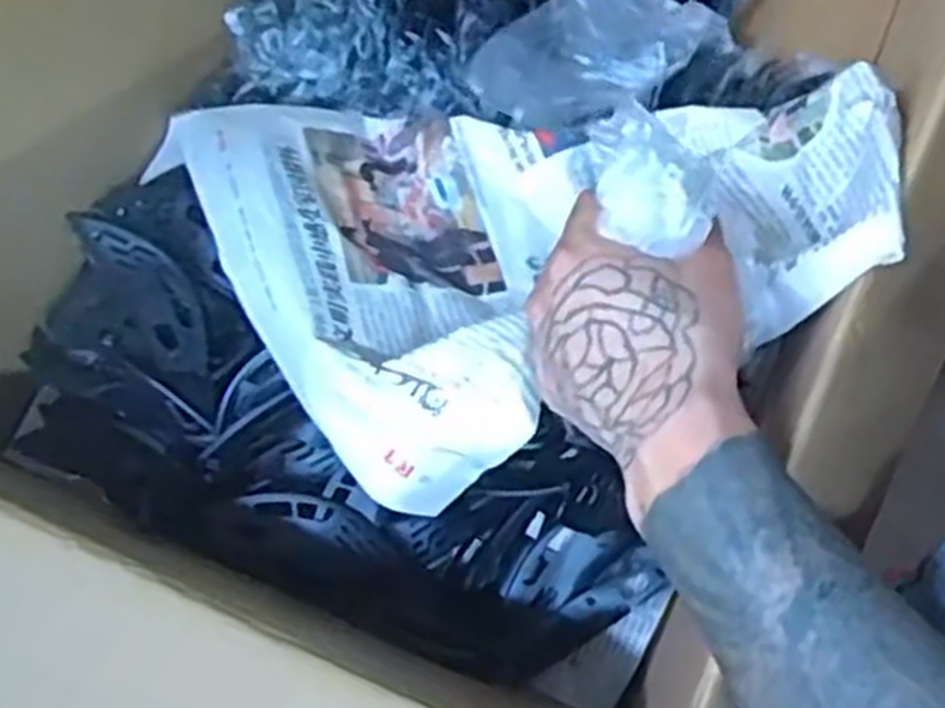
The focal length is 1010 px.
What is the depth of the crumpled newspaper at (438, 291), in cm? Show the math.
Opposite edges: (141, 182), (901, 129)
Physical size ≈ 34.7 cm
Apparent size = sqrt((901 - 141)^2 + (182 - 129)^2) = 762 px
Depth = focal length * physical size / apparent size = 1010 * 34.7 / 762 = 46.0 cm
